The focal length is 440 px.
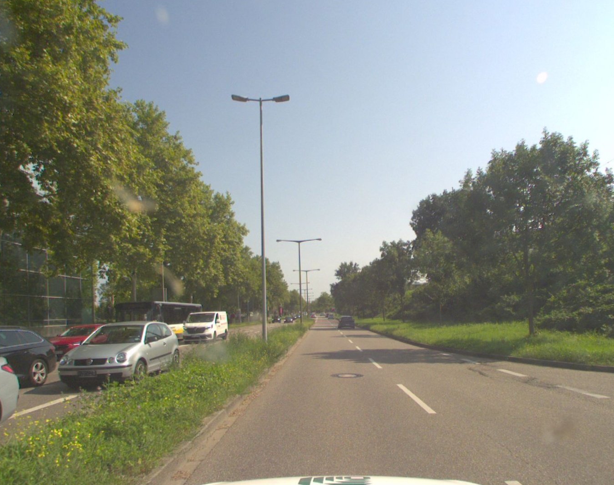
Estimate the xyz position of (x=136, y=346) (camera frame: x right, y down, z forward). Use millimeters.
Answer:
(-3831, 2341, 9938)

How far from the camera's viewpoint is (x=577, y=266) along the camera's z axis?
16.3 m

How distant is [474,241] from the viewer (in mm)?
17994

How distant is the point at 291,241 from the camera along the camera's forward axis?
170ft

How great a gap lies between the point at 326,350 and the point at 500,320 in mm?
14278

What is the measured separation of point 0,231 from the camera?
1998 cm

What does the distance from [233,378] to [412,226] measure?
45951mm

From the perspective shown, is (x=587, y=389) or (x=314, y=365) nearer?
(x=587, y=389)

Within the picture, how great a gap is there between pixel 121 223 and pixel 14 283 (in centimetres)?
2820

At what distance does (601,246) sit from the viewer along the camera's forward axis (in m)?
17.7

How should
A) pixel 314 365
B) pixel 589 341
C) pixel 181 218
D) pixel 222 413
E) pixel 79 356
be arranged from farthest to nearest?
pixel 181 218 → pixel 589 341 → pixel 314 365 → pixel 79 356 → pixel 222 413

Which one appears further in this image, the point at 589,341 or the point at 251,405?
the point at 589,341

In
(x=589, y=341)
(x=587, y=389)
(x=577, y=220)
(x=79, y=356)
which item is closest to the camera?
(x=587, y=389)

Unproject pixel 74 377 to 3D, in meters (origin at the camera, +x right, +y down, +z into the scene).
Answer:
(-4.84, 2.81, 9.17)

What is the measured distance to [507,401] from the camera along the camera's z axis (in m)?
7.09

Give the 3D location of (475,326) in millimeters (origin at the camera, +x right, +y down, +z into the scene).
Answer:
(10323, 5019, 25818)

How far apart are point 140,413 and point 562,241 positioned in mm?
16144

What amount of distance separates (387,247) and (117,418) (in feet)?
148

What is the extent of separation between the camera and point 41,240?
24.0 metres

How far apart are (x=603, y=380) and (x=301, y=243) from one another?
142 ft

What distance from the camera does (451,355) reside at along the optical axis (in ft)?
51.9

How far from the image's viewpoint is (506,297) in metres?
27.2

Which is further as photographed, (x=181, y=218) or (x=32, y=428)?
(x=181, y=218)
